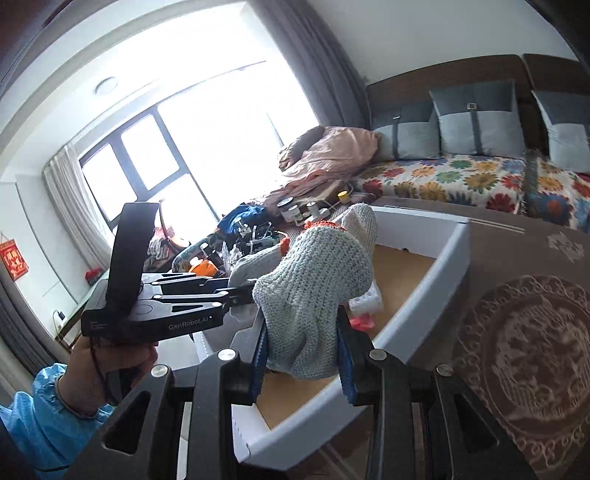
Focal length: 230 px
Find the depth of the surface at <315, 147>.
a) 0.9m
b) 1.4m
b

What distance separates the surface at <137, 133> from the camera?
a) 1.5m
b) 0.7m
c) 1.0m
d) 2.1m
d

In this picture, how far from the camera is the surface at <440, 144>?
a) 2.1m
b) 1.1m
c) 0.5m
b

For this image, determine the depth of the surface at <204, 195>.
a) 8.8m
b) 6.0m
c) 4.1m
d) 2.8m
d

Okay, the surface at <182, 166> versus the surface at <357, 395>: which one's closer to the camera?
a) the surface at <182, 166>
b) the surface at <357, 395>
b

